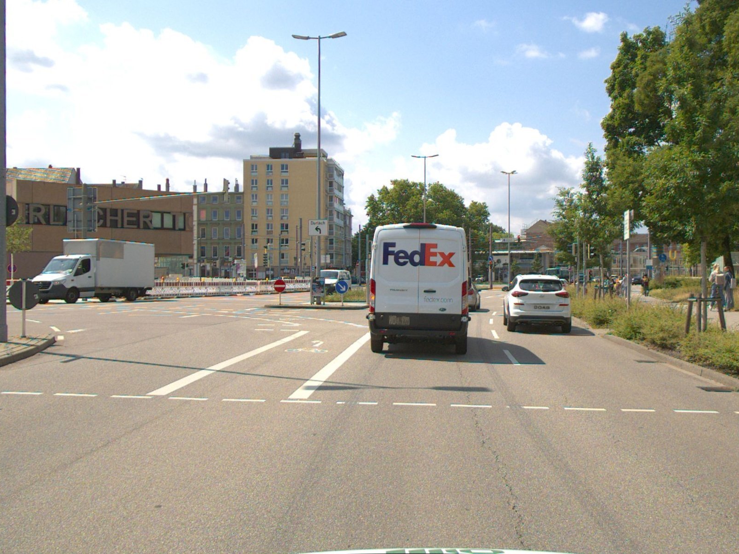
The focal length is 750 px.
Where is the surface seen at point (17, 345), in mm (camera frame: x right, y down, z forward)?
(-6593, 1223, 14338)

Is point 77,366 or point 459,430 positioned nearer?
point 459,430

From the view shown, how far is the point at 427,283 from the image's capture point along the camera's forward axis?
14163mm

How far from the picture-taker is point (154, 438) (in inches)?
280

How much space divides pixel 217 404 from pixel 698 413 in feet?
18.8

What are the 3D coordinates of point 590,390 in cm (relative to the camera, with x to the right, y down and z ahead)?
(315, 154, 1046)

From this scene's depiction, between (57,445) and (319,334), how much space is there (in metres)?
13.1

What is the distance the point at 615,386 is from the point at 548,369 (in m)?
2.18

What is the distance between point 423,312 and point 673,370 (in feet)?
15.0

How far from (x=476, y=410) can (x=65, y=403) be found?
481 cm

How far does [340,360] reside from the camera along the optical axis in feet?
45.2

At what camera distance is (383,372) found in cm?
1208

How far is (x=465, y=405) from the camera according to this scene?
9163mm

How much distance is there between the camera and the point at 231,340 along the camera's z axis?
17.3 m

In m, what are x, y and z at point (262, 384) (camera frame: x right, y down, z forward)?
(-1.54, 1.47, 10.81)

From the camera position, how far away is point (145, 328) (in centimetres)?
2025

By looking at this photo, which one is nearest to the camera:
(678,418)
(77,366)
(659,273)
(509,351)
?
(678,418)

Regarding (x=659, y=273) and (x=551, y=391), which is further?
(x=659, y=273)

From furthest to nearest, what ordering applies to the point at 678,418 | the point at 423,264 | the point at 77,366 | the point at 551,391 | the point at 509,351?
the point at 509,351 → the point at 423,264 → the point at 77,366 → the point at 551,391 → the point at 678,418

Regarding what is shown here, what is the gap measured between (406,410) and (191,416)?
2410 mm

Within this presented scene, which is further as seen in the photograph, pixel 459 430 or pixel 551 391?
pixel 551 391

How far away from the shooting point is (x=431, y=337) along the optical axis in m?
15.3

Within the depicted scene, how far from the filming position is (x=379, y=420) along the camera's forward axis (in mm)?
8083
